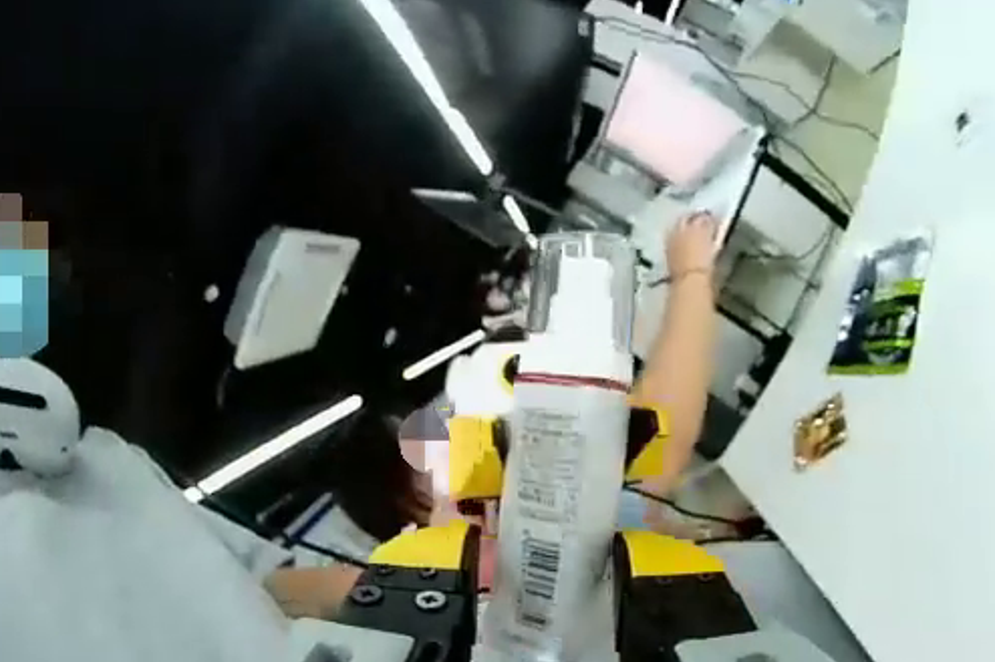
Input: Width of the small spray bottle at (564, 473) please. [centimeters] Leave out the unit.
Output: 2.8
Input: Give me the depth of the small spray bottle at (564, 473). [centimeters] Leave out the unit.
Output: 10.0
